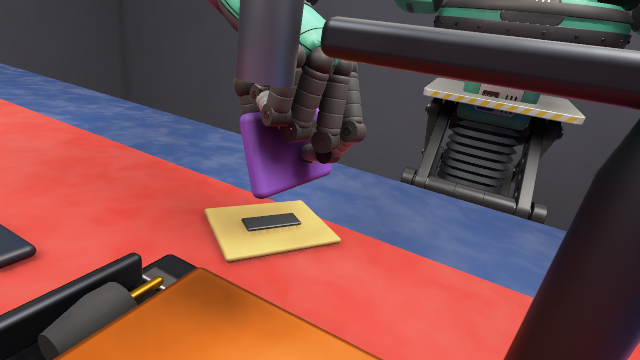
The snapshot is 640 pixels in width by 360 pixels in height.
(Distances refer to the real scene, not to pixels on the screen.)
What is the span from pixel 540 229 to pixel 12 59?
2482 millimetres

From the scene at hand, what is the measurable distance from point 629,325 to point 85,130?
0.59 m

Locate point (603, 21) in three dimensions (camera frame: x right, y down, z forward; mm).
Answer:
(439, -245, 494)

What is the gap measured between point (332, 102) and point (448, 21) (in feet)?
1.70

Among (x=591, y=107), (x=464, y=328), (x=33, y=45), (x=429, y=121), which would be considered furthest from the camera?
(x=33, y=45)

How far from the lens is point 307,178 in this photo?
0.841ft

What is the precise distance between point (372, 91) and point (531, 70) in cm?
157.0

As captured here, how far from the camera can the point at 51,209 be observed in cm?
25.7

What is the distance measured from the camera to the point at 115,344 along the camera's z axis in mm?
111

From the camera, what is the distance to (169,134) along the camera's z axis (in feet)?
1.72

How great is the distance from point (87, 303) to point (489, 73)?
16.5 centimetres

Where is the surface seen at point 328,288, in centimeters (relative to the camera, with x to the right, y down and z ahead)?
(0.6, 7.5, 22.1)

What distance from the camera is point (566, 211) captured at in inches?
53.22

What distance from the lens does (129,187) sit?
0.31 m

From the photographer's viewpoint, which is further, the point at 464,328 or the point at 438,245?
the point at 438,245

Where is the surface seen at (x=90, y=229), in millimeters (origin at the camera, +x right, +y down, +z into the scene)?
(-173, 37, 241)

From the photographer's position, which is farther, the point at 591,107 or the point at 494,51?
the point at 591,107

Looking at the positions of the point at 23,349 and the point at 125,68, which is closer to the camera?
the point at 23,349

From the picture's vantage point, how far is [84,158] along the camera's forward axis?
361 mm

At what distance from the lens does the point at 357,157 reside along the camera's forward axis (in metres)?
1.70

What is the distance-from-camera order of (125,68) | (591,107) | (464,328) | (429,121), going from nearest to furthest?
(464,328) → (429,121) → (591,107) → (125,68)

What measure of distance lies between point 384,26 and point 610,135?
5.201 ft

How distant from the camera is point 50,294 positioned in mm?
134
